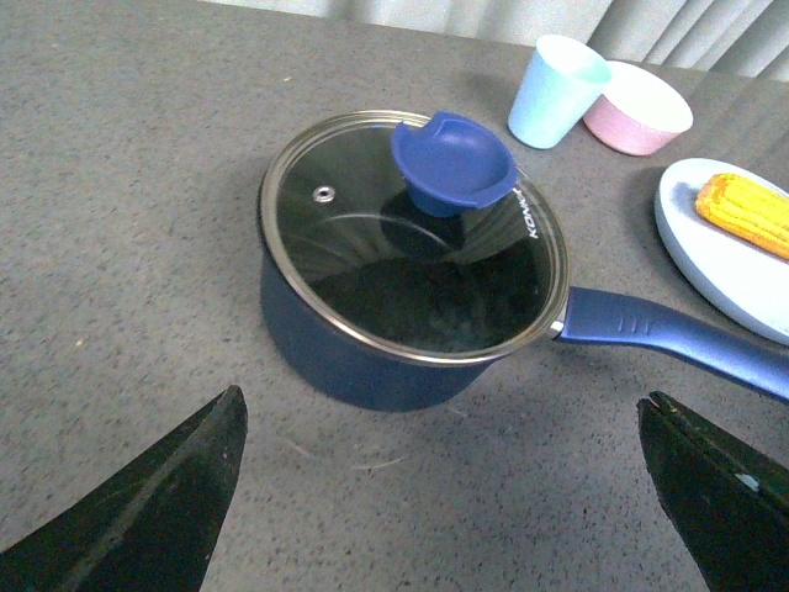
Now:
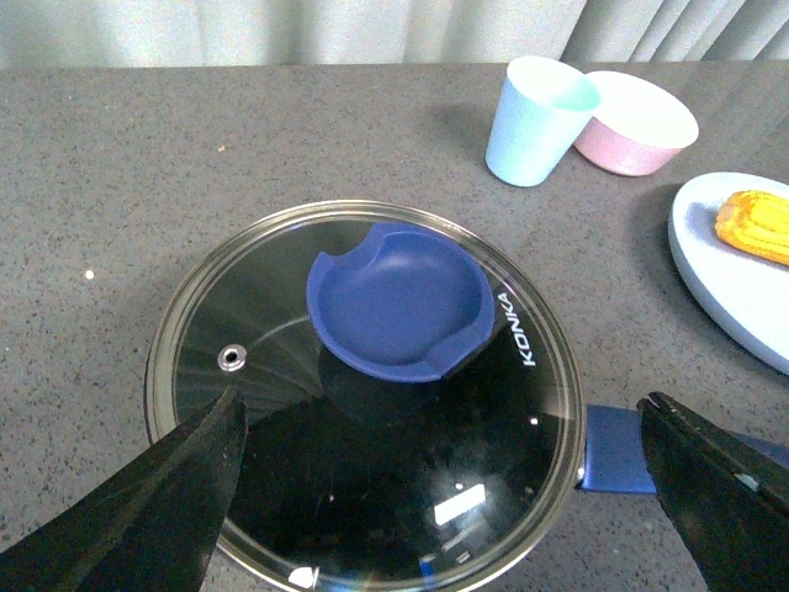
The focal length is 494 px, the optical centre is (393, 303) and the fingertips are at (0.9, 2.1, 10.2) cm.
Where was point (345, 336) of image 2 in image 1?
[418, 172]
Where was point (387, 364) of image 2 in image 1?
[443, 196]
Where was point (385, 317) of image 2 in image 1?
[442, 170]
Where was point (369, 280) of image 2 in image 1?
[433, 145]
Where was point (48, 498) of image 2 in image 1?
[150, 309]
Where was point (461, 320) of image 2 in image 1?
[493, 181]
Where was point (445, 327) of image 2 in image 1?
[482, 184]
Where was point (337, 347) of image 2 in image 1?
[412, 176]
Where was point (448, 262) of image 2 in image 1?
[485, 145]
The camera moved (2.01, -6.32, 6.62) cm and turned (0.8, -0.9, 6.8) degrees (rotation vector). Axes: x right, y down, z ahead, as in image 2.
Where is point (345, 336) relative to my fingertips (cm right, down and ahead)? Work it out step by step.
In image 1: (418, 172)
Lens distortion: small
Without the rotation = (418, 172) rotated by (-0.8, 0.9, -6.8) degrees = (410, 177)
Parallax in y = 177 − 336 = -159 px
Pixels from centre = 177 − 303 = -126 px
Depth = (focal length × move down − pixels from centre × move ahead) / parallax = (494 × (-6.32) − (-126) × 6.62) / (-159) = (-3122.08 − (-834.12)) / (-159) = -2287.96 / (-159) = 14.4 cm
Right of the camera = (x − centre x) × depth / focal length = (345 − 393) × 14.4 / 494 = -1.4 cm
Down from the camera = (y − centre y) × depth / focal length = (336 − 303) × 14.4 / 494 = 1.0 cm
Offset = (right, down, depth) − fingertips = (-1.4, 1.0, 14.4) − (0.9, 2.1, 10.2) = (-2.3, -1.1, 4.2) cm
Between the fingers? no
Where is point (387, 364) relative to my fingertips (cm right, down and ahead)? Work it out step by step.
In image 1: (443, 196)
Lens distortion: small
Without the rotation = (443, 196) rotated by (-0.8, 0.9, -6.8) degrees = (438, 197)
Parallax in y = 197 − 364 = -167 px
Pixels from centre = 197 − 303 = -106 px
Depth = (focal length × move down − pixels from centre × move ahead) / parallax = (494 × (-6.32) − (-106) × 6.62) / (-167) = (-3122.08 − (-701.72)) / (-167) = -2420.36 / (-167) = 14.5 cm
Right of the camera = (x − centre x) × depth / focal length = (387 − 393) × 14.5 / 494 = -0.2 cm
Down from the camera = (y − centre y) × depth / focal length = (364 − 303) × 14.5 / 494 = 1.8 cm
Offset = (right, down, depth) − fingertips = (-0.2, 1.8, 14.5) − (0.9, 2.1, 10.2) = (-1.1, -0.3, 4.3) cm
Between the fingers? no
